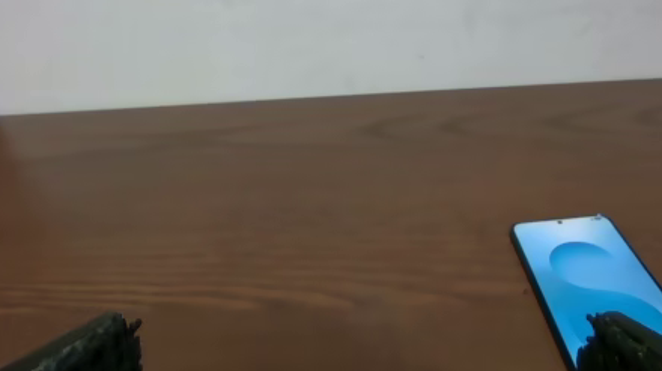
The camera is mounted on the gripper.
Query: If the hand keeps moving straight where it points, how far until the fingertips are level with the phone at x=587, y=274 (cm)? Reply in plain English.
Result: The phone at x=587, y=274 lies ahead of the gripper tips, along the gripper axis, by 18.2 centimetres.
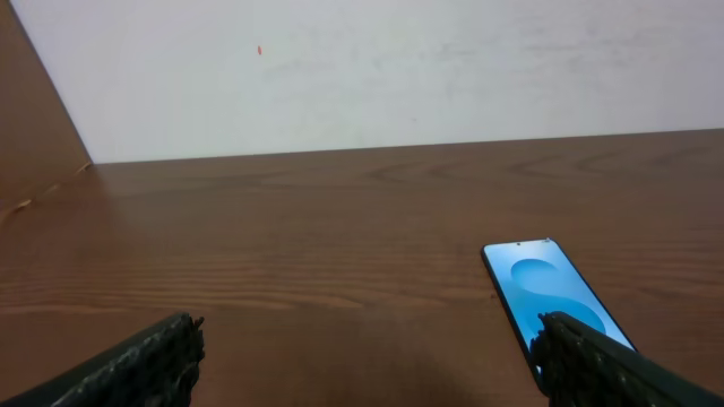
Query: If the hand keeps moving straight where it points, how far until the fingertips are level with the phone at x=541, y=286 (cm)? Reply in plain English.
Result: The phone at x=541, y=286 lies ahead of the gripper tips, along the gripper axis, by 17.7 centimetres.
